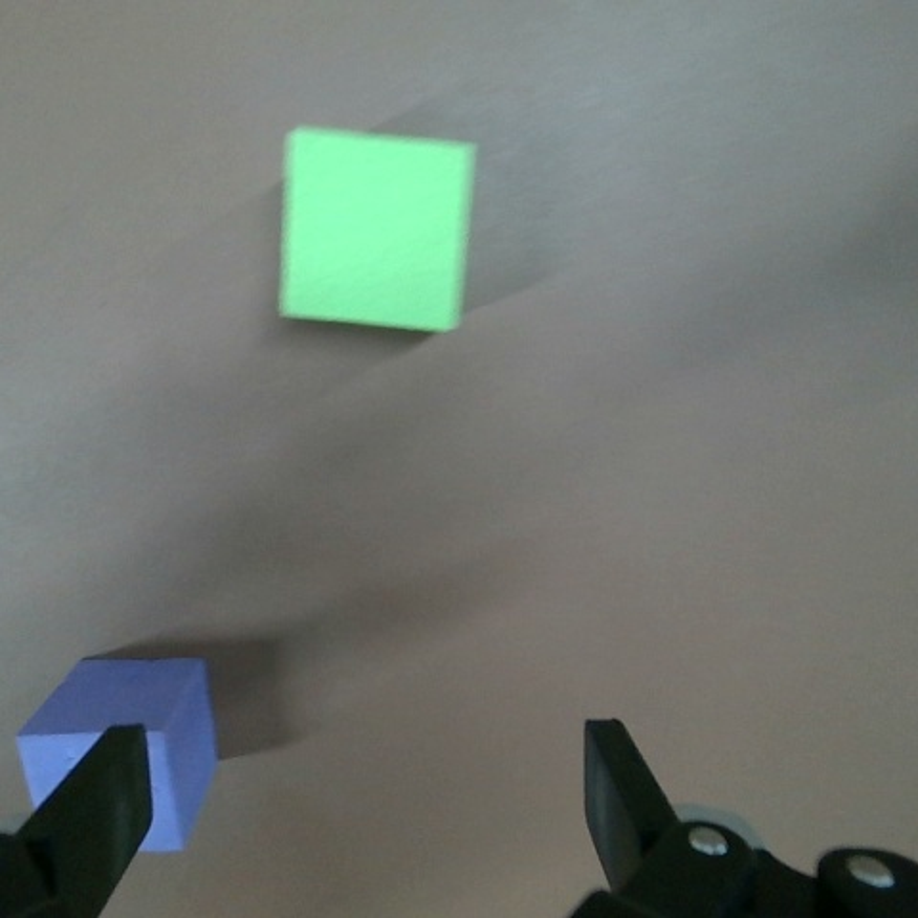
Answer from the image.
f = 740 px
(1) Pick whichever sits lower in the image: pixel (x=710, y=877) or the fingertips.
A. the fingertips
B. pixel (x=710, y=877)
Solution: B
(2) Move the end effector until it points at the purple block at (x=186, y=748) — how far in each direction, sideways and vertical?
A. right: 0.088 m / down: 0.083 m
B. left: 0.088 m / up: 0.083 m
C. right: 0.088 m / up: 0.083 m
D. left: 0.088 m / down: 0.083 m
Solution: D
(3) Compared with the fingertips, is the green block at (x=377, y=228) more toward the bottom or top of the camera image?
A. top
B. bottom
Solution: A
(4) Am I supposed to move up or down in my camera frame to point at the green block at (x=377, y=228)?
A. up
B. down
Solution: A
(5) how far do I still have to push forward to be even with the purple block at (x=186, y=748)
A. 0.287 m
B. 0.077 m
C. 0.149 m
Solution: C
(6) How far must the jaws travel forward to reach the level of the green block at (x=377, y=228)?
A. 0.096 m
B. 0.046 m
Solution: A
